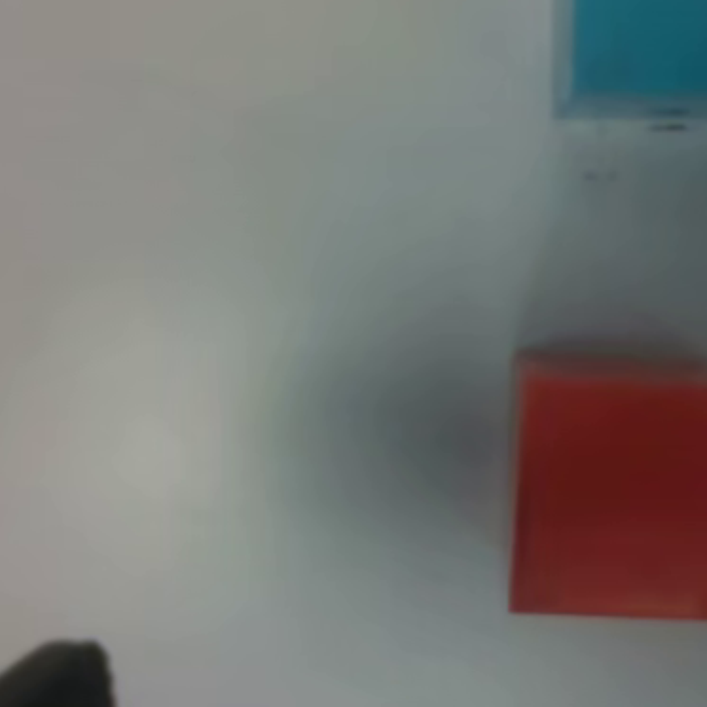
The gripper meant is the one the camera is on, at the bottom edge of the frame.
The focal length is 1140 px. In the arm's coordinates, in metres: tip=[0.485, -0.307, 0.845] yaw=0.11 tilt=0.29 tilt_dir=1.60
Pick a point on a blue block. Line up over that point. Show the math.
Blue block: pixel (688, 23)
Where the gripper would land: (523, 557)
Gap right in the picture ≈ 0.025 m
Gap up in the picture ≈ 0.081 m
Picture right, in the arm's axes = (cos(yaw), sin(yaw)) = (cos(0.11), sin(0.11)) = (0.994, 0.110)
Picture up, in the arm's axes = (-sin(yaw), cos(yaw)) = (-0.110, 0.994)
Move = gap right × picture right + gap up × picture up = 0.025 × (0.994, 0.110) + 0.081 × (-0.110, 0.994) = (0.016, 0.083) m
Target = tip + move = (0.485, -0.307) + (0.016, 0.083) = (0.501, -0.224) m
Length of the move = √(0.016² + 0.083²) = 0.085 m
Lined up already (within 0.02 m)? 0.085 ≥ 0.02, so no
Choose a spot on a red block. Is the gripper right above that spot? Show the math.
Red block: pixel (635, 488)
Where the gripper would land: (523, 557)
Gap right in the picture ≈ 0.017 m
Gap up in the picture ≈ 0.011 m
Picture right, in the arm's axes = (cos(yaw), sin(yaw)) = (cos(0.11), sin(0.11)) = (0.994, 0.110)
Picture up, in the arm's axes = (-sin(yaw), cos(yaw)) = (-0.110, 0.994)
Move = gap right × picture right + gap up × picture up = 0.017 × (0.994, 0.110) + 0.011 × (-0.110, 0.994) = (0.016, 0.013) m
Target = tip + move = (0.485, -0.307) + (0.016, 0.013) = (0.501, -0.294) m
Length of the move = √(0.016² + 0.013²) = 0.021 m
Lined up (within 0.02 m)? 0.021 ≥ 0.02, so no
